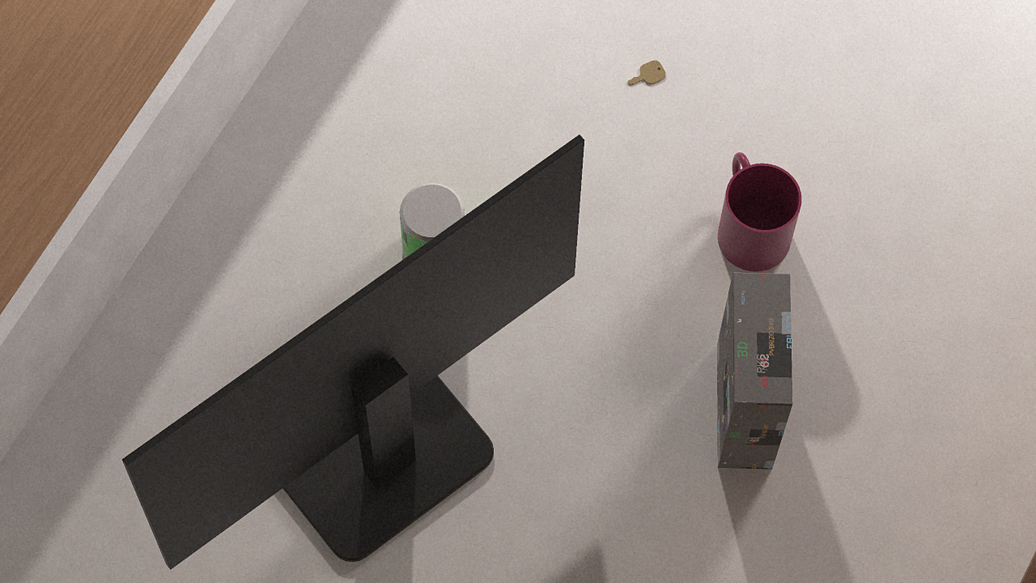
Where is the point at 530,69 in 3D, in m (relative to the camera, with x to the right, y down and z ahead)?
(0.015, -0.270, 3.025)

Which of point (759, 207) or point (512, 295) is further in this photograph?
point (759, 207)

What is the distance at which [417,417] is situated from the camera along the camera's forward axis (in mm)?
2837

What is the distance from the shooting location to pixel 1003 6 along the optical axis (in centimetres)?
306.4

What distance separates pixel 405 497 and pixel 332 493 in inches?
3.27

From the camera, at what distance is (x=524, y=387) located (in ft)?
9.394

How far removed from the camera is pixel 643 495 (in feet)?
9.231

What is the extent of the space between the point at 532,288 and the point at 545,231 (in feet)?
0.429

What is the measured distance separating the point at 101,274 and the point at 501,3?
1.989 feet

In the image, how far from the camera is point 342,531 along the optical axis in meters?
2.784

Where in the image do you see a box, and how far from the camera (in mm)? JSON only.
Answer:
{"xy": [754, 370], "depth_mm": 2646}

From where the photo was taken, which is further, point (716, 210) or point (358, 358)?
point (716, 210)

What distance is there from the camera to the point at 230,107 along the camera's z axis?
297.7 cm

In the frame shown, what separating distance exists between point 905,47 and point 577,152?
2.362 feet

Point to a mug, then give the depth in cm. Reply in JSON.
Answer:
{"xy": [758, 214], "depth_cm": 294.6}

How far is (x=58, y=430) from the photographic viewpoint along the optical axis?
111.74 inches

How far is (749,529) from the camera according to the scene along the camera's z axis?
2.799 m

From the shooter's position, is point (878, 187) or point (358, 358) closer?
point (358, 358)

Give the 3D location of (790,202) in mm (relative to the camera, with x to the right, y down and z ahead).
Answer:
(316, -103, 2890)
